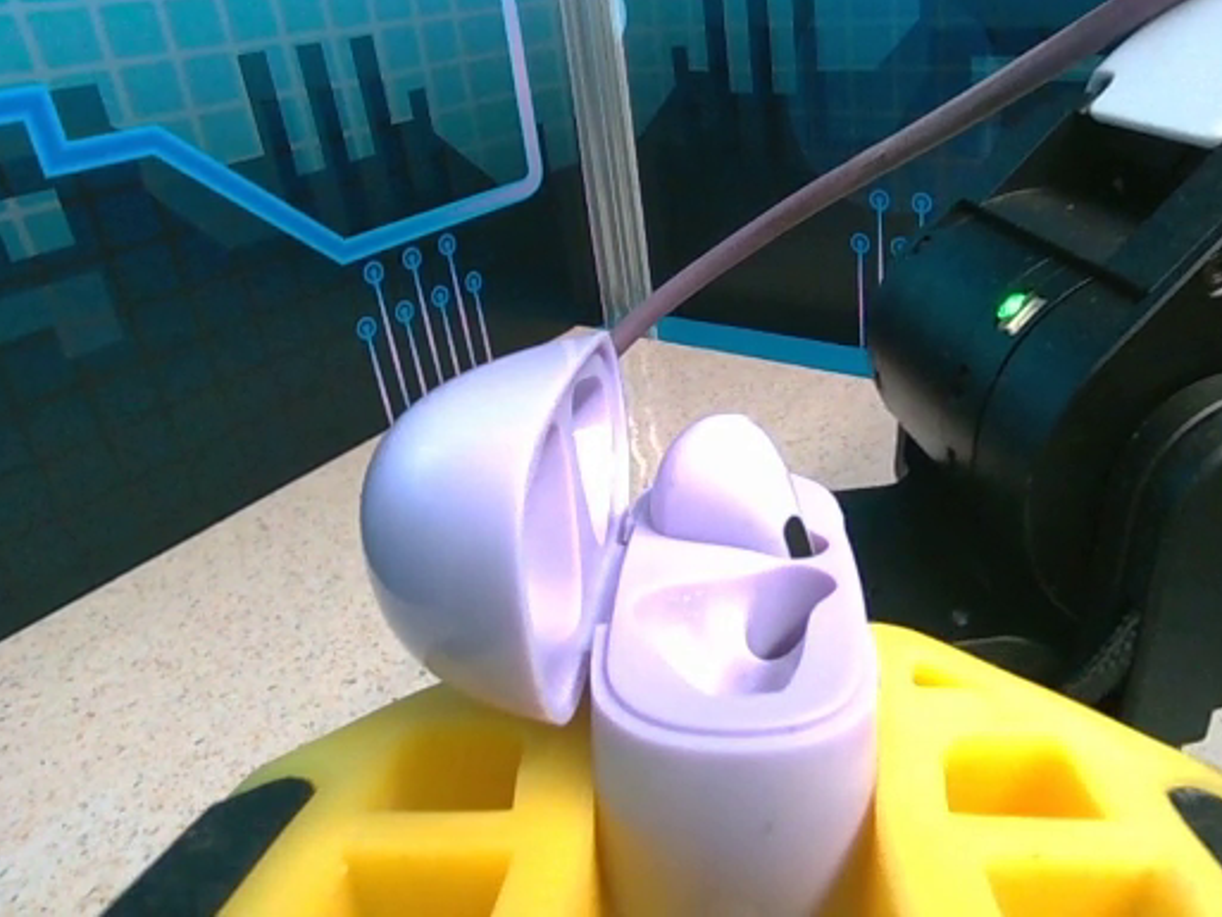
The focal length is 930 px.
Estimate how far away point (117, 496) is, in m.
0.578
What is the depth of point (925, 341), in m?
0.161
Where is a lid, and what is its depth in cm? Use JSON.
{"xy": [494, 510], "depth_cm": 6.1}
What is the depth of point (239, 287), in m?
0.626
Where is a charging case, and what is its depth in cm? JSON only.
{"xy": [537, 589], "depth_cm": 6.6}
